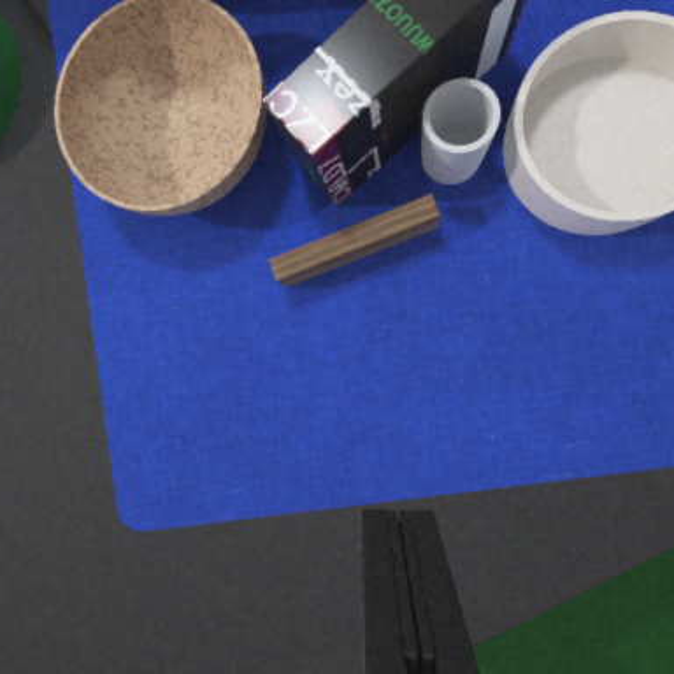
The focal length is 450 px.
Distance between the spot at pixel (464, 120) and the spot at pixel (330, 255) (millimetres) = 91 millimetres
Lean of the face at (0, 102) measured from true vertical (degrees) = 0 deg
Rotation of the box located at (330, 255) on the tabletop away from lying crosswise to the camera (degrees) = 20 deg
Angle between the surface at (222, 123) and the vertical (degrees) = 90 deg
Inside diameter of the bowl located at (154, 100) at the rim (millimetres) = 99 millimetres
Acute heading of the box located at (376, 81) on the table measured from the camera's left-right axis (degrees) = 41 deg
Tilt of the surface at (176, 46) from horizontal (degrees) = 48 deg
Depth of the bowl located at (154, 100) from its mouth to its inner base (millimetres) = 35 millimetres
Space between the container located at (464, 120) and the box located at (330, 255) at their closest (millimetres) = 13 millimetres
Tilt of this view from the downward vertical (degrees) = 9 deg
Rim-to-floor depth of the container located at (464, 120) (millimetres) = 31 millimetres
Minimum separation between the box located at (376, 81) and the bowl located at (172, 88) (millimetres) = 11 millimetres
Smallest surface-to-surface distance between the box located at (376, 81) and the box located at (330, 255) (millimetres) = 18 millimetres
